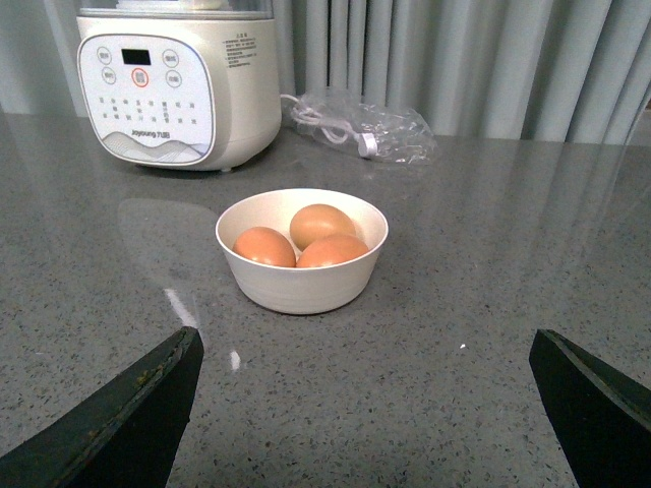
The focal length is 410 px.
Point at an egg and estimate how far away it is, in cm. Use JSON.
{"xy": [260, 244], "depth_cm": 27.1}
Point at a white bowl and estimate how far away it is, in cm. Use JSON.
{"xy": [288, 290], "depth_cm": 25.1}
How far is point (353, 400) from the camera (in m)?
0.213
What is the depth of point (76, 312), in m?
0.272
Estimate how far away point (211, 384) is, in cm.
22.1
